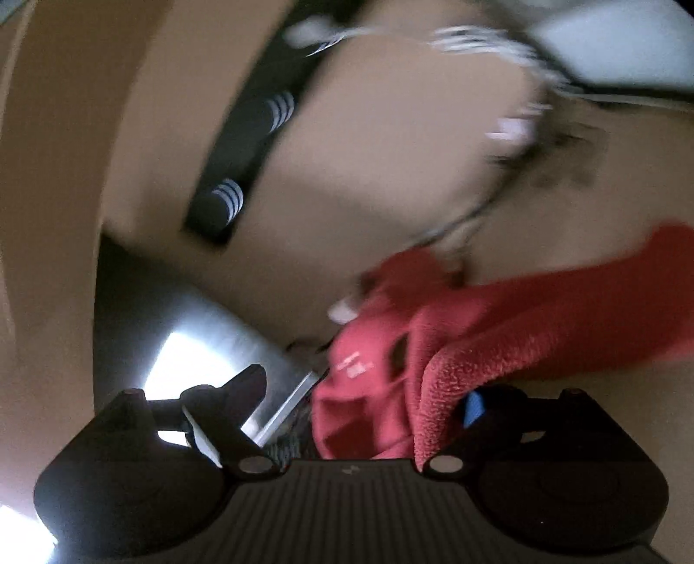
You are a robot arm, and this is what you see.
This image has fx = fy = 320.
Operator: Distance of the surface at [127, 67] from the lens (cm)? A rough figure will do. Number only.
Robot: 33
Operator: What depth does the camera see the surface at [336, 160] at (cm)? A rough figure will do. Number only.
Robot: 41
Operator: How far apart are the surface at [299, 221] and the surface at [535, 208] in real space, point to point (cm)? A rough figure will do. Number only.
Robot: 32
